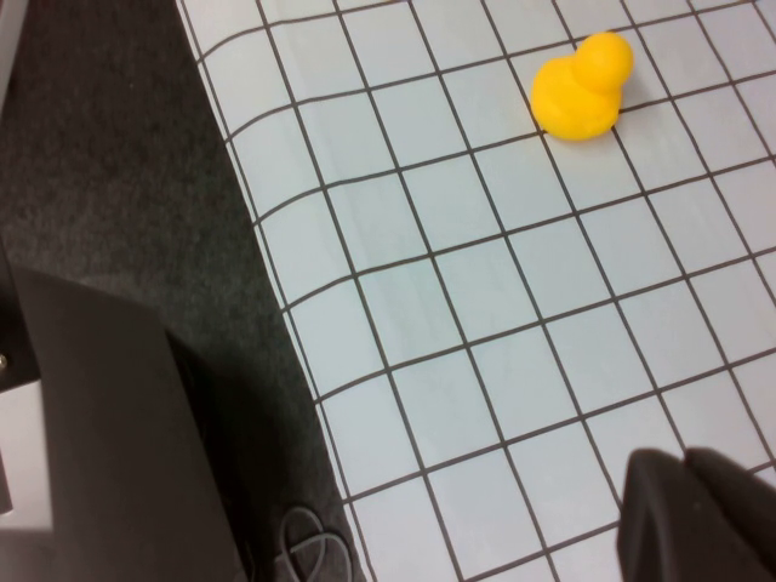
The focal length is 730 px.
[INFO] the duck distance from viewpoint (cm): 38
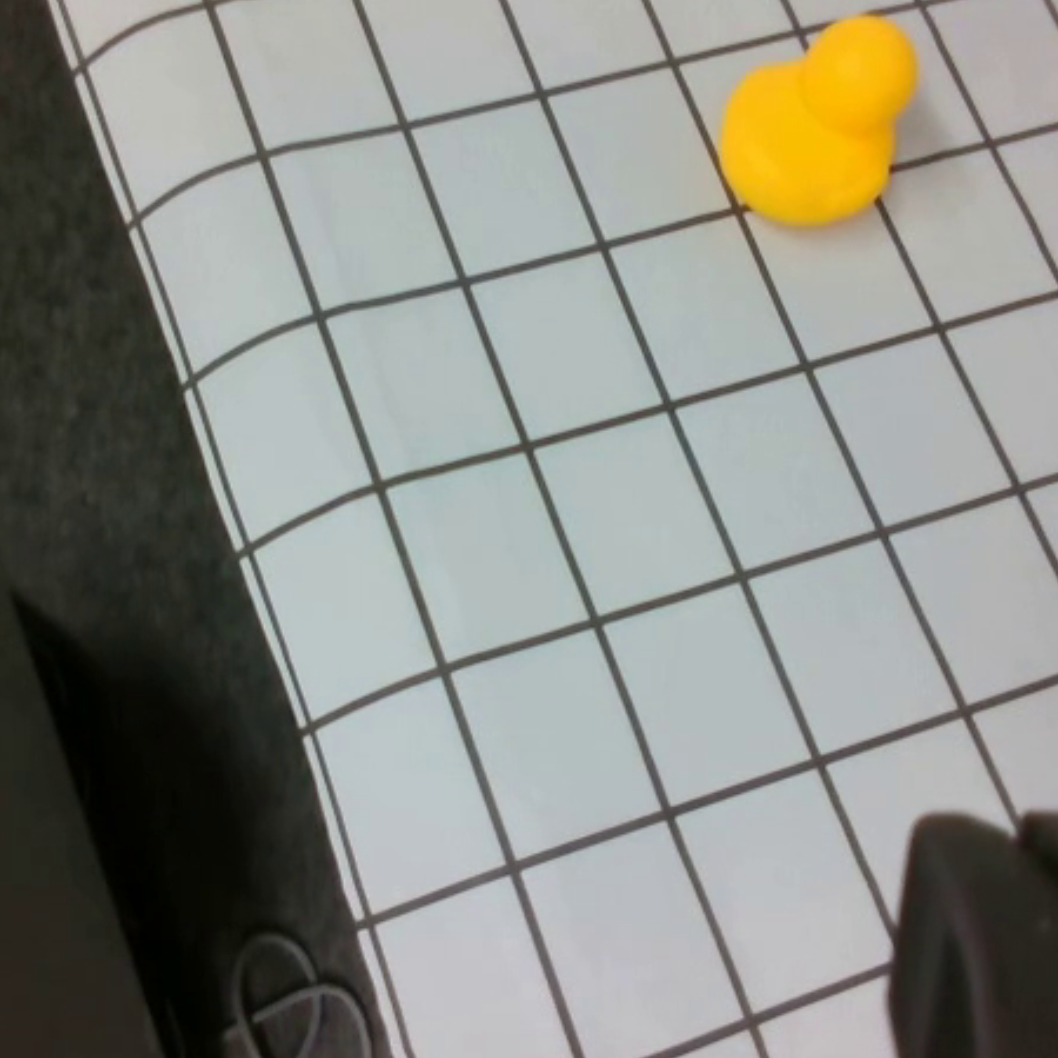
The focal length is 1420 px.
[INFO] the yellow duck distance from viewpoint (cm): 38
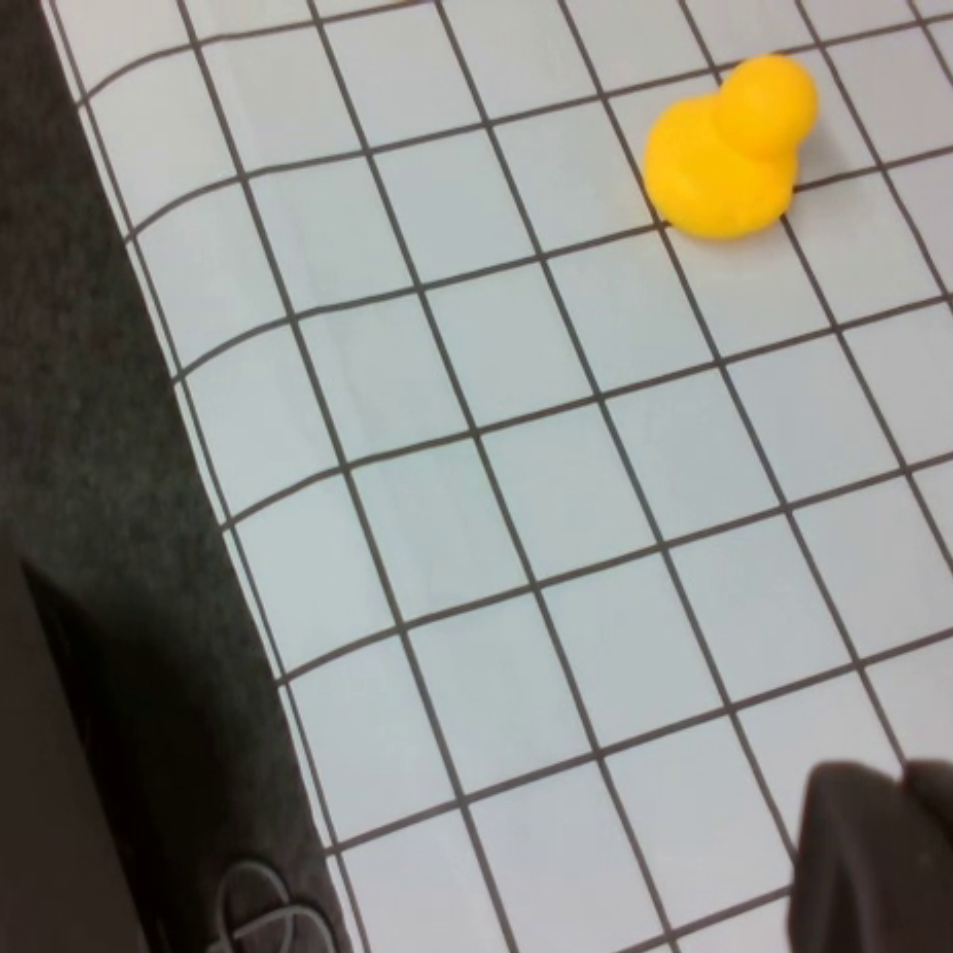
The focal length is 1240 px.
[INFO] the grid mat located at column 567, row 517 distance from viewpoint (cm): 36
